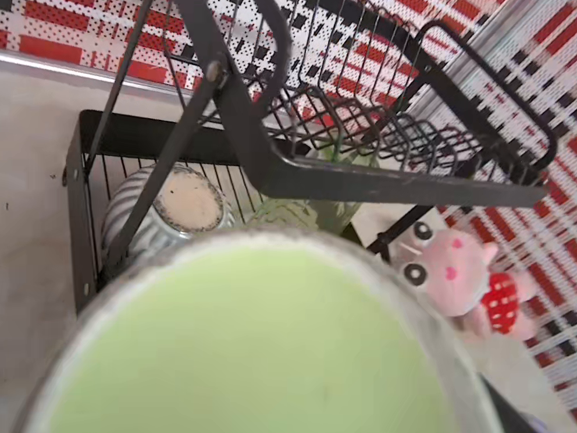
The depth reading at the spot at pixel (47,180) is 35.2 centimetres.
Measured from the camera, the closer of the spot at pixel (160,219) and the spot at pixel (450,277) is the spot at pixel (160,219).
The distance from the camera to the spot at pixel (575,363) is 66.1 centimetres.
